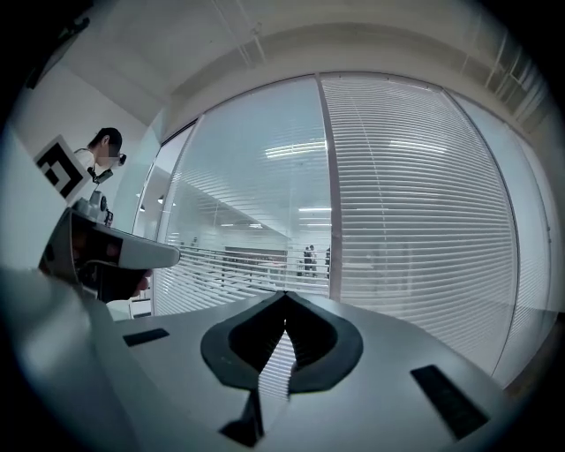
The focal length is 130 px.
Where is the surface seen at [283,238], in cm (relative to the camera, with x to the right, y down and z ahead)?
(0.2, 4.6, 42.2)

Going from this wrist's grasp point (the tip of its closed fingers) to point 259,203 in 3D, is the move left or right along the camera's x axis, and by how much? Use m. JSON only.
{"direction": "left", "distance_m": 0.076}

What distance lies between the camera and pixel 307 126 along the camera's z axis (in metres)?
0.474

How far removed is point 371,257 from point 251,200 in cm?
43.5

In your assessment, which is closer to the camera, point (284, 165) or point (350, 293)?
point (350, 293)

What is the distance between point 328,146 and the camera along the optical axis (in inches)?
16.95

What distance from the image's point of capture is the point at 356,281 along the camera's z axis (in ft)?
1.073

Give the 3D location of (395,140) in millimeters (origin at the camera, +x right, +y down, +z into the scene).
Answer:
(415, -311, 359)

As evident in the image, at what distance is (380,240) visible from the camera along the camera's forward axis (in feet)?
1.077

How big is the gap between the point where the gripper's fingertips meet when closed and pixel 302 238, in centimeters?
30.4

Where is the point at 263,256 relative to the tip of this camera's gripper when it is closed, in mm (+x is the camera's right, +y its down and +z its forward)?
(-58, 53, 325)

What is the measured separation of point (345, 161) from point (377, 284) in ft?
1.305

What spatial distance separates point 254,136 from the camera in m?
0.544

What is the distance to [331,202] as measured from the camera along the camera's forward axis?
1.287 feet

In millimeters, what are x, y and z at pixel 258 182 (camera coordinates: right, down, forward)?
(-95, -160, 490)

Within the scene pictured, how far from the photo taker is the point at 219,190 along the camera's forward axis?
0.541m

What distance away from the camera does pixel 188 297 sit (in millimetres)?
490

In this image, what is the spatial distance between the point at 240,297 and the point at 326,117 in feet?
2.553

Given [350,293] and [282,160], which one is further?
[282,160]

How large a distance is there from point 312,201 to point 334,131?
0.307 m

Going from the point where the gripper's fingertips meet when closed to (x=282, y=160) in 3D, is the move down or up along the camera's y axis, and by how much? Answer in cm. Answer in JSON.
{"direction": "up", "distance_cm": 29.7}

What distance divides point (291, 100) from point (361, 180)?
1.846ft

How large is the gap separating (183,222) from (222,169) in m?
0.329

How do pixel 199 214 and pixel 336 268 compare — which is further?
pixel 199 214

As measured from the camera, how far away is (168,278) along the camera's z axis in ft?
1.810
